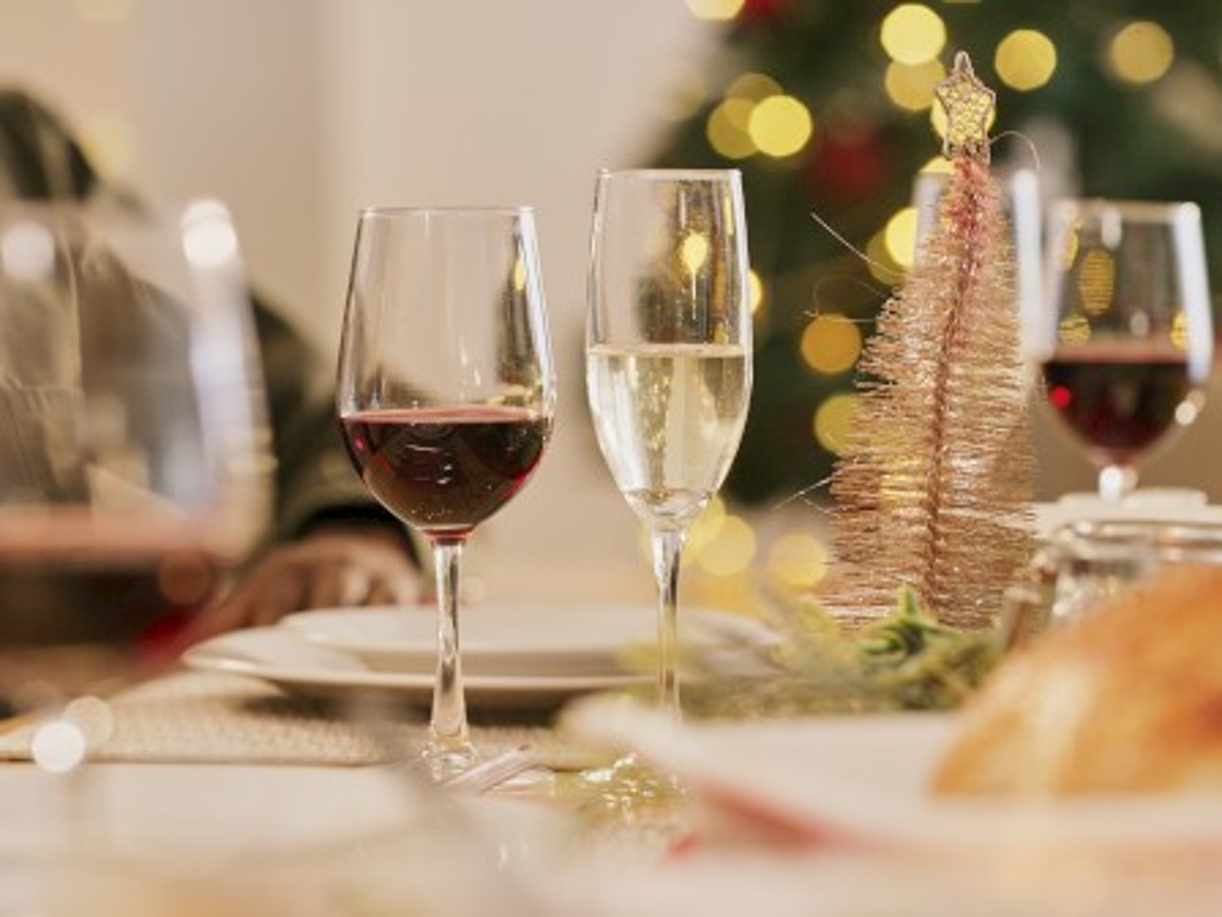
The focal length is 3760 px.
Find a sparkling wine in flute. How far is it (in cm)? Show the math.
Location: (669, 356)
Edges: (664, 710), (669, 170)
Size in the image = sqrt((669 - 664)^2 + (710 - 170)^2) = 540 px
Actual size: about 21.1 cm
Distance from the camera = focal length * actual size / size in the image = 3760 * 21.1 / 540 = 146.9 cm
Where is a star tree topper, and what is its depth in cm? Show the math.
Location: (966, 110)
Edges: (961, 53), (972, 156)
Size in the image = sqrt((972 - 961)^2 + (156 - 53)^2) = 104 px
Actual size: about 4.0 cm
Distance from the camera = focal length * actual size / size in the image = 3760 * 4.0 / 104 = 144.6 cm
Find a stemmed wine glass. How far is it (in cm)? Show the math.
Location: (445, 394)
Edges: (445, 208), (445, 776)
Size in the image = 776 - 208 = 568 px
Actual size: about 22.4 cm
Distance from the camera = focal length * actual size / size in the image = 3760 * 22.4 / 568 = 148.3 cm
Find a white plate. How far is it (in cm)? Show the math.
Location: (519, 637)
Edges: (285, 626), (770, 637)
Size in the image = sqrt((770 - 285)^2 + (637 - 626)^2) = 485 px
Actual size: about 21.6 cm
Distance from the camera = focal length * actual size / size in the image = 3760 * 21.6 / 485 = 167.5 cm
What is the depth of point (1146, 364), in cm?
224.2
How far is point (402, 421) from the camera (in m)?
1.499
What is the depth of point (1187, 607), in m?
1.011
